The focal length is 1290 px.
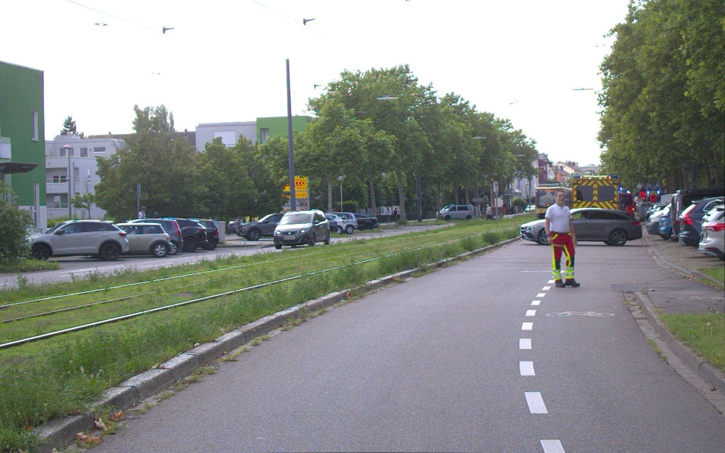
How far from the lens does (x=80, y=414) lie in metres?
8.54

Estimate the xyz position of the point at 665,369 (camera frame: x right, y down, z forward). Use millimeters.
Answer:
(2702, 1299, 11444)

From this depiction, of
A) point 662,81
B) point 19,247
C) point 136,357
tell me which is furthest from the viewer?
point 662,81

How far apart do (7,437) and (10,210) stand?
34.2 meters

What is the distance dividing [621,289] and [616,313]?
556 centimetres

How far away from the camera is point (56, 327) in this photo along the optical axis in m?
17.1

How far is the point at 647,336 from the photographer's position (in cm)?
1432

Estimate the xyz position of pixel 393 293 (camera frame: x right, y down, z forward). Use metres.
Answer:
(0.56, 1.20, 21.66)

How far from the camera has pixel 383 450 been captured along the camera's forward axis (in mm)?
7926

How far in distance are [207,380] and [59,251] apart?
38826mm

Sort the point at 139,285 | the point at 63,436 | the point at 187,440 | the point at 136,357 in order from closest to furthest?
the point at 63,436
the point at 187,440
the point at 136,357
the point at 139,285

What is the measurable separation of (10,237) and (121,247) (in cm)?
909

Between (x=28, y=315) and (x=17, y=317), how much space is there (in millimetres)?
222

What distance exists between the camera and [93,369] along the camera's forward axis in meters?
10.5

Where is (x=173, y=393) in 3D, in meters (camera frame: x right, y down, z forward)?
(-1.49, 1.37, 10.36)

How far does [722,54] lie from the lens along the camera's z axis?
97.4 feet

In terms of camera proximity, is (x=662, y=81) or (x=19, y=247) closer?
(x=19, y=247)

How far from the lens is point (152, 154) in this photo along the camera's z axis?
77.1 meters

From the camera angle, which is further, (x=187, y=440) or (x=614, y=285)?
(x=614, y=285)

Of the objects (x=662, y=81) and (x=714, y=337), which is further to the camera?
(x=662, y=81)

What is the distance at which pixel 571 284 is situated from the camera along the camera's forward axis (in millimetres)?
23555

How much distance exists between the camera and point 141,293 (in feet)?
78.3

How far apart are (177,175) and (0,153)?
15.8 meters
